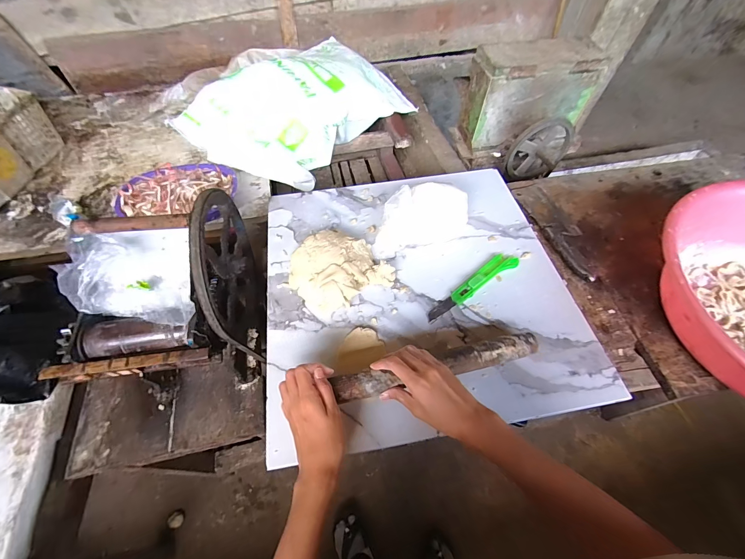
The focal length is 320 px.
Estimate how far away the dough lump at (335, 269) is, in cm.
53.6
